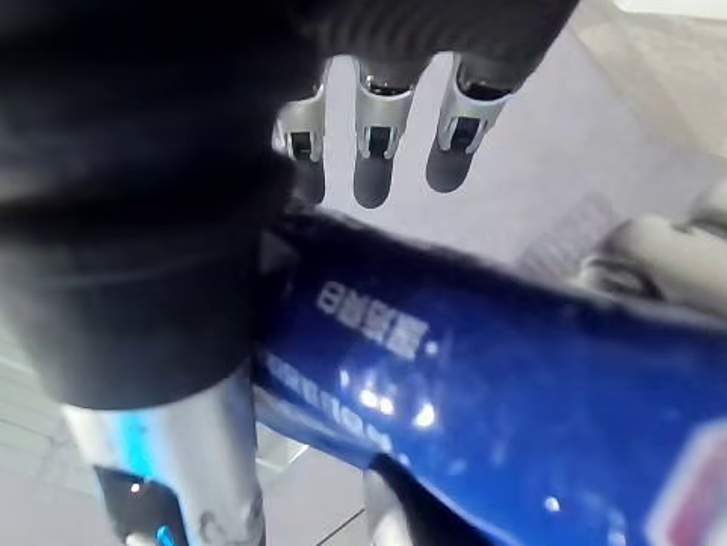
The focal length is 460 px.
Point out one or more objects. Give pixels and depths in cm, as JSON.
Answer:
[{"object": "tube", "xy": [519, 398], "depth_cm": 5.9}]

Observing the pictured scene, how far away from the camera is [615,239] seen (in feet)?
0.325

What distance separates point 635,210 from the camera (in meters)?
0.652

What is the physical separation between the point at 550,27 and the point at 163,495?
90 millimetres

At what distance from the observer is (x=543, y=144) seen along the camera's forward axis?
0.584 metres

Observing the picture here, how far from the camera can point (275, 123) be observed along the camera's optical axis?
0.216ft

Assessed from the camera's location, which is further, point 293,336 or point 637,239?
point 637,239

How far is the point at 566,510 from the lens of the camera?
0.057 metres

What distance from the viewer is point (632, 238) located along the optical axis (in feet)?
0.316

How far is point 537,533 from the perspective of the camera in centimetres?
6.1

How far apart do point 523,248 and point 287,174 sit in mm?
613

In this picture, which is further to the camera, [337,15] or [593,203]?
[593,203]

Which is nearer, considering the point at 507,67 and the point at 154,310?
the point at 154,310

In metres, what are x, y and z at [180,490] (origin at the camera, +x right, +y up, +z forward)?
(-0.028, -0.034, 0.066)

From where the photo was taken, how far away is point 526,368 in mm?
60

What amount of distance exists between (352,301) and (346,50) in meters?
0.035

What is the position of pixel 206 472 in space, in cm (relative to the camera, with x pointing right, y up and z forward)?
(-2.5, -3.1, 6.7)
